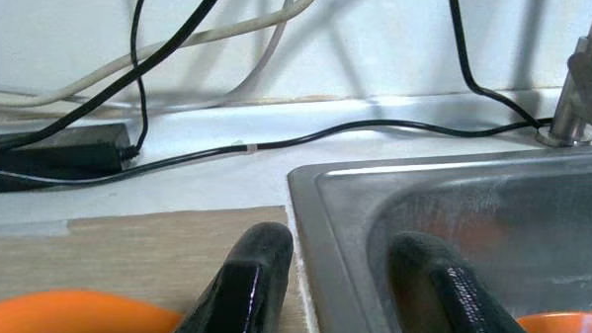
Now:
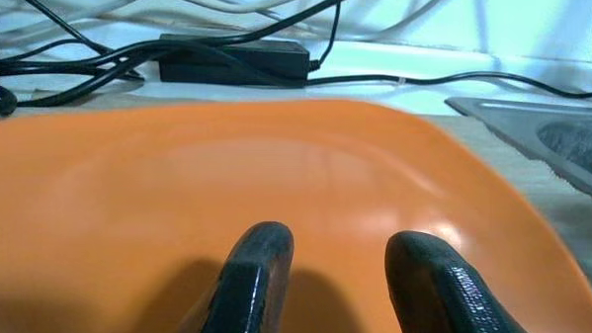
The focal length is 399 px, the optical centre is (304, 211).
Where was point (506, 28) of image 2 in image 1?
[380, 67]
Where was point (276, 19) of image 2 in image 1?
[86, 104]
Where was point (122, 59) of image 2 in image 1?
out of view
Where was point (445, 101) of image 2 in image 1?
[287, 175]
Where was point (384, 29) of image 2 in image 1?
[230, 90]
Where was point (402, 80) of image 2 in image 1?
[253, 148]
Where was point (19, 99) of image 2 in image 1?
out of view
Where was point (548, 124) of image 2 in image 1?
[410, 190]
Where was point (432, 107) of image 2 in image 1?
[264, 186]
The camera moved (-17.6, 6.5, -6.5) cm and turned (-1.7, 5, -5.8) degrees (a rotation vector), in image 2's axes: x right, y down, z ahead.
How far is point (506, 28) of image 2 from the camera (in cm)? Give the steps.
In image 1: (380, 67)
Lens distortion: small
With the camera's turn undone = (380, 67) rotated by (1.7, -5, 5.8) degrees = (360, 62)
Shift in x = 360 - 506 = -146 px
Pixels from centre = 360 - 304 = 56 px
Depth = (focal length * move right - pixels from centre * move ahead) / shift = (399 * (-17.6) - 56 * (-6.5)) / (-146) = (-7022.4 - (-364)) / (-146) = -6658.4 / (-146) = 45.6 cm
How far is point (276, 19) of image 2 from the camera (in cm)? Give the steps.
In image 1: (86, 104)
Lens distortion: small
With the camera's turn undone = (86, 104) rotated by (1.7, -5, 5.8) degrees = (50, 60)
Shift in x = 50 - 276 = -226 px
Pixels from centre = 50 - 304 = -254 px
Depth = (focal length * move right - pixels from centre * move ahead) / shift = (399 * (-17.6) - (-254) * (-6.5)) / (-226) = (-7022.4 - 1651) / (-226) = -8673.4 / (-226) = 38.4 cm
